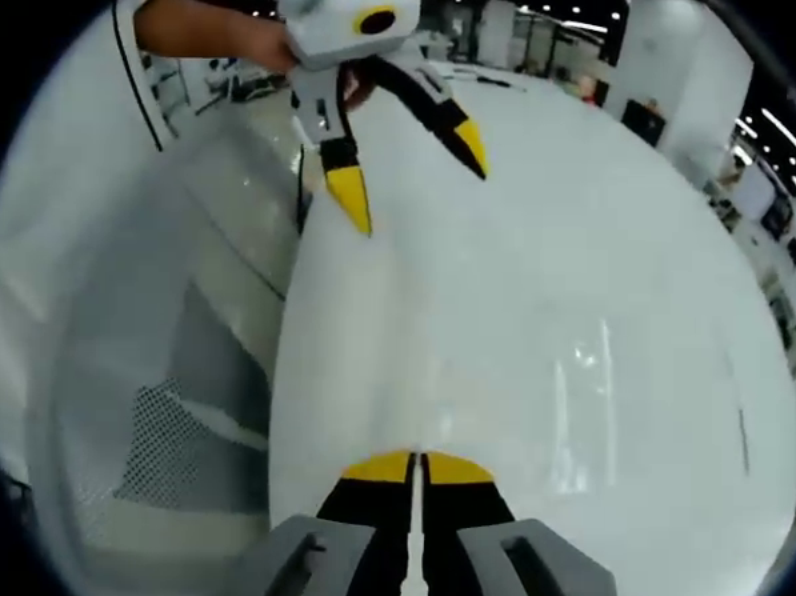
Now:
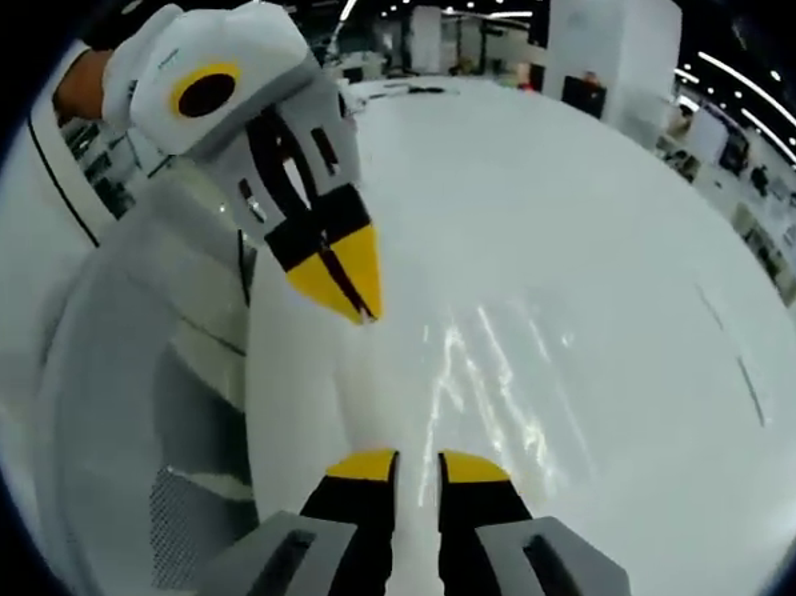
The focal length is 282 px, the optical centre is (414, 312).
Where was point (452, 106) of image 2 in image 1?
[518, 102]
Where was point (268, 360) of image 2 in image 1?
[311, 301]
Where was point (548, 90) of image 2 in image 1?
[609, 108]
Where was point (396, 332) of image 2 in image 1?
[443, 299]
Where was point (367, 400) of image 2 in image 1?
[406, 357]
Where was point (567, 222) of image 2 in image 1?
[610, 238]
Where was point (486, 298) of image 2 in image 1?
[529, 287]
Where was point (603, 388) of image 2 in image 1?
[617, 396]
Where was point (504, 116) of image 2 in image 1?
[566, 124]
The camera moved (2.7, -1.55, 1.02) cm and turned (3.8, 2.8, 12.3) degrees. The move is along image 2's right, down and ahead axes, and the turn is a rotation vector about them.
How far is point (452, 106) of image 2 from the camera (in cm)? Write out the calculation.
Same point in image 1: (518, 102)
Lens distortion: too large to triangulate
Estimated depth ≈ 67.8 cm
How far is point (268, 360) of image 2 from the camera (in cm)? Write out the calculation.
Same point in image 1: (311, 301)
Lens distortion: too large to triangulate
Estimated depth ≈ 21.9 cm
